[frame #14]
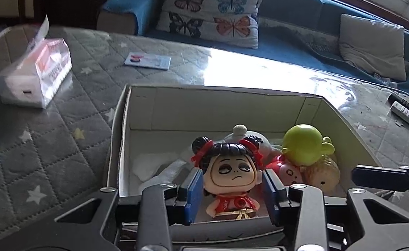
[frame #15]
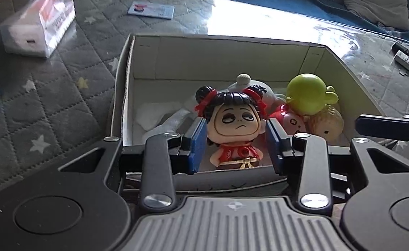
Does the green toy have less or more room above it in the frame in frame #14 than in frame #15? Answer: more
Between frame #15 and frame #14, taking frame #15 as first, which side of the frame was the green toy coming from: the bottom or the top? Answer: the top
